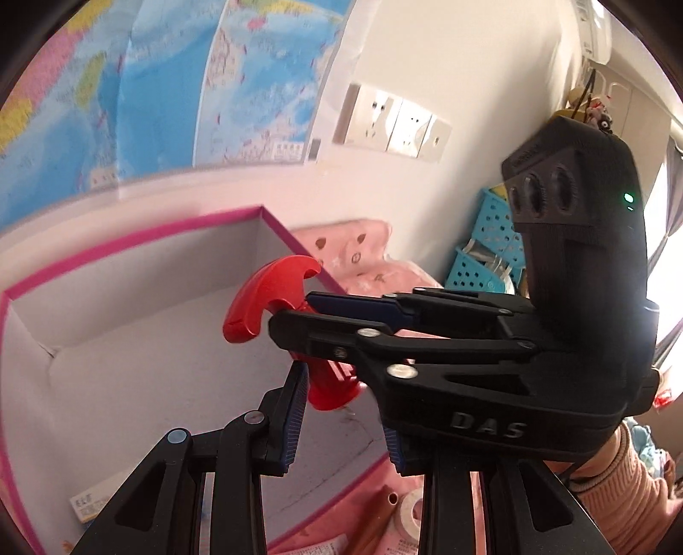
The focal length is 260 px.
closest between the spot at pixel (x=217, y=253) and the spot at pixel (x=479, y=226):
spot at pixel (x=217, y=253)
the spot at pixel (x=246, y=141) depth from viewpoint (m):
0.214
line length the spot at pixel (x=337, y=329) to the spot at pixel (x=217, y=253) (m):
0.199
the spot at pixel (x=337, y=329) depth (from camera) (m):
0.101
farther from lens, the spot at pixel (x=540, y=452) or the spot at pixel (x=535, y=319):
spot at pixel (x=535, y=319)
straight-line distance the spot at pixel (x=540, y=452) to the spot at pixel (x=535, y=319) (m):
0.071
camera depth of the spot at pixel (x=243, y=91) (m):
0.171
